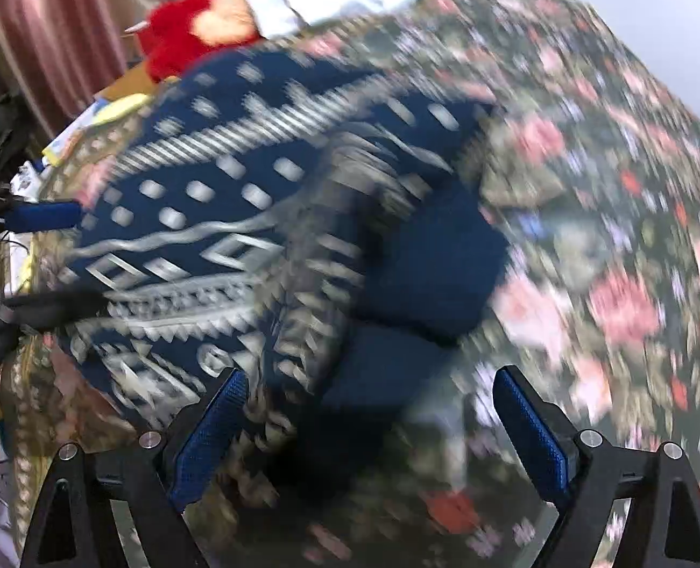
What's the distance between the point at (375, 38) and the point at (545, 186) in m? 0.269 metres
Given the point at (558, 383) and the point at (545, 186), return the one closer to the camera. The point at (558, 383)
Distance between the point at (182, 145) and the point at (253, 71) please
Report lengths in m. 0.055 metres
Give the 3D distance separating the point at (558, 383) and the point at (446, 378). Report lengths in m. 0.061 metres
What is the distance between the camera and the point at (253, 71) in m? 0.145 metres
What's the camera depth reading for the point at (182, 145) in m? 0.137 metres
